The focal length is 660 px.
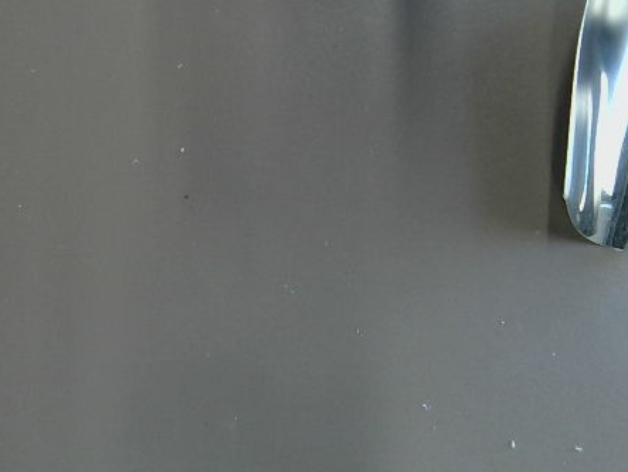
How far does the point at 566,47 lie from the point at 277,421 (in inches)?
8.83

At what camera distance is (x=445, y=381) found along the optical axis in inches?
12.11

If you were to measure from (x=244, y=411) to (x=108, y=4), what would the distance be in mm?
214

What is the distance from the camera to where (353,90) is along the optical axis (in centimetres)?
31.8

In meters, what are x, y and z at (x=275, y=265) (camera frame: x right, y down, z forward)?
(-0.019, 0.014, 0.317)

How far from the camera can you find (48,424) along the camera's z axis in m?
0.321

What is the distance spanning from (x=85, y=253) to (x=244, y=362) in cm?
9.6

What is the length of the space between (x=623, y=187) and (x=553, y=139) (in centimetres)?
3.9

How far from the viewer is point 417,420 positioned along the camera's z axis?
308 millimetres

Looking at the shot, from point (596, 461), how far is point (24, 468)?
27.1 cm

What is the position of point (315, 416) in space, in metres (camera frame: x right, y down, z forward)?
(0.001, 0.085, 0.312)

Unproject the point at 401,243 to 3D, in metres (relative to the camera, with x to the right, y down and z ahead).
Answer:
(0.042, 0.003, 0.312)

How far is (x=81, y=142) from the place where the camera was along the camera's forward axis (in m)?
0.327

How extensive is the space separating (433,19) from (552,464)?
8.48 inches

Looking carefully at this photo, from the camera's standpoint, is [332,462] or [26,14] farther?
[26,14]

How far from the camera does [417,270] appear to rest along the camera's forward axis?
31.1 centimetres

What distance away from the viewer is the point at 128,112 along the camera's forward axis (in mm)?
326

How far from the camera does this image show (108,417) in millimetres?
319

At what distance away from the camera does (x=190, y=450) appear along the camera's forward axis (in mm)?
316

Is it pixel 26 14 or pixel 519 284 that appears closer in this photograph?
pixel 519 284
